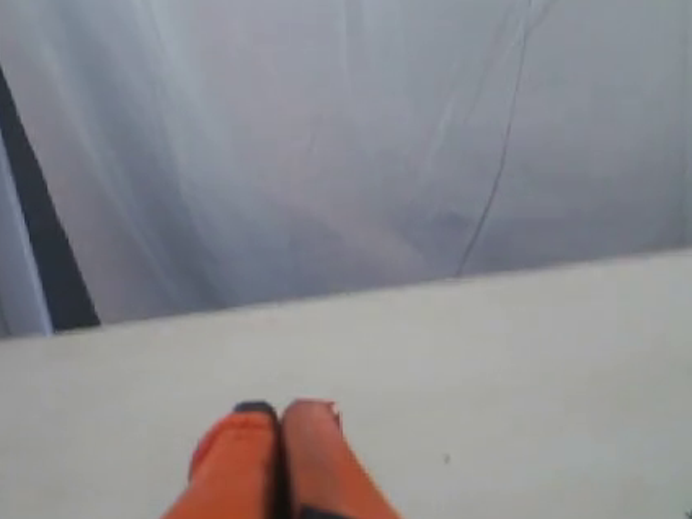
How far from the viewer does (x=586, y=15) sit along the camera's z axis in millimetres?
799

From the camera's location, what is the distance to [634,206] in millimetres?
878

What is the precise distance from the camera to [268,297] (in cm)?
88.4

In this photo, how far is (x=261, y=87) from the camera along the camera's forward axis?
794mm

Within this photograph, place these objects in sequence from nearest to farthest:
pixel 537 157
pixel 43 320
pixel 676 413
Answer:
pixel 676 413, pixel 537 157, pixel 43 320

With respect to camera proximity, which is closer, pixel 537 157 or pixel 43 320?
pixel 537 157

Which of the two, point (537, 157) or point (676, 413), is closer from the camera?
point (676, 413)

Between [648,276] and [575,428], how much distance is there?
9.65 inches

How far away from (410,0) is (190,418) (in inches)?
17.74

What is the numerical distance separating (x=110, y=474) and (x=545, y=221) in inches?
21.45

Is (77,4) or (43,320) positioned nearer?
(77,4)

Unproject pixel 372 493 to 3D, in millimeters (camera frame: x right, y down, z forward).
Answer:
(3, 26, 91)

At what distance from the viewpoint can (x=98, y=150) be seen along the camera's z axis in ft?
2.682

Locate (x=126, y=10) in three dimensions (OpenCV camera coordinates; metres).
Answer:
(-0.211, -0.239, 0.755)

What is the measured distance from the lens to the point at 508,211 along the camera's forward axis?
2.855ft

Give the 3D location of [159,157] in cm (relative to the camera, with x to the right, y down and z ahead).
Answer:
(-19.4, -10.6, 82.0)

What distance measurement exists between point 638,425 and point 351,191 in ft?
1.350

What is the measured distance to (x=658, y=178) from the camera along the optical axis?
86.7cm

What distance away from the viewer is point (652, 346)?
602 mm

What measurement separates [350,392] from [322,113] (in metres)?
0.335

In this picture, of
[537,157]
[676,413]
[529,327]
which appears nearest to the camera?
[676,413]

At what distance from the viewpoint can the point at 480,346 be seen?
0.625 m

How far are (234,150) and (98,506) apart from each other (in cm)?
42.7
